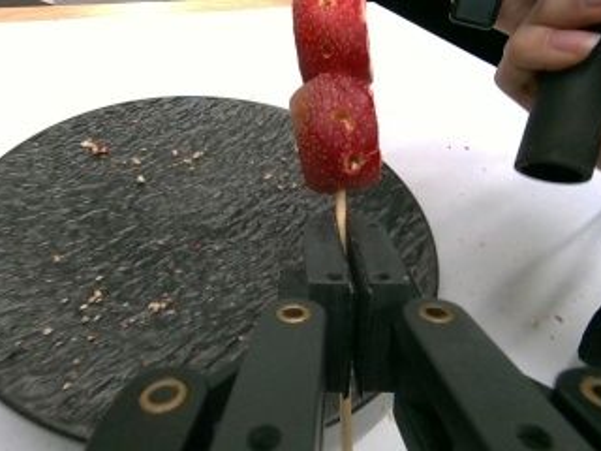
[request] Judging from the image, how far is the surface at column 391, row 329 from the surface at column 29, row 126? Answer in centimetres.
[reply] Roughly 25.9 cm.
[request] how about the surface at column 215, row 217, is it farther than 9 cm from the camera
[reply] Yes.
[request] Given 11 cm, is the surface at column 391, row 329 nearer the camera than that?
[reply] Yes.
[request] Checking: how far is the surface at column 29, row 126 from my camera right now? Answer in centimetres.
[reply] It's roughly 24.4 cm from the lens.
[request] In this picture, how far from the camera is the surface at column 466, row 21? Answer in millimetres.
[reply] That's 167 mm.
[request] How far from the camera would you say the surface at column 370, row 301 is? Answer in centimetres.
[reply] 7.6 cm or so.
